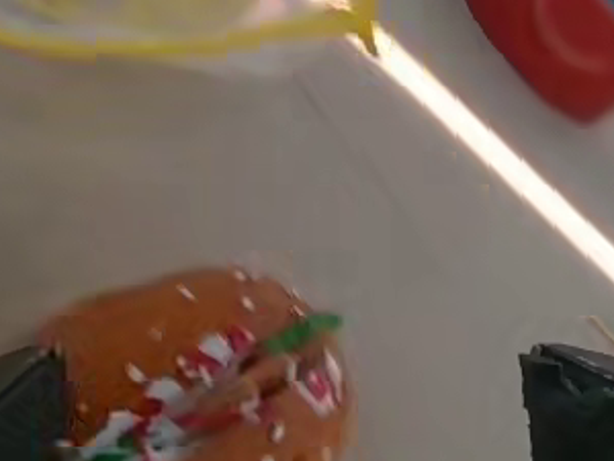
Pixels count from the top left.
Work out how far the point at (504, 15) is from the camera's viewpoint. Measure in mm. No need to be exact. Write numbers in words. four hundred three millimetres
Checking: how far is the point at (361, 142) from the point at (5, 457), in mm? No need to be exact. Write numbers in words. two hundred millimetres
how far the point at (504, 15) from the point at (365, 152)
Measure in mm. No need to be exact. Write numbers in words. one hundred seventy-nine millimetres
Estimate depth: the point at (5, 457). Measure in mm. No need to be exact. Write numbers in words. seventy-four millimetres
Which one's further back, the point at (260, 107) or the point at (195, 298)? the point at (260, 107)
How far does the camera sit from the point at (365, 152), in mm? No need to be exact. Write numbers in words. two hundred sixty-one millimetres
Depth of the point at (361, 142) from the viewer, in mm? No need to be exact. Write numbers in words. two hundred sixty-two millimetres
In the actual world, the point at (195, 298) is how far from the point at (260, 107), in mm? No need to be exact. Write numbers in words. one hundred fifteen millimetres
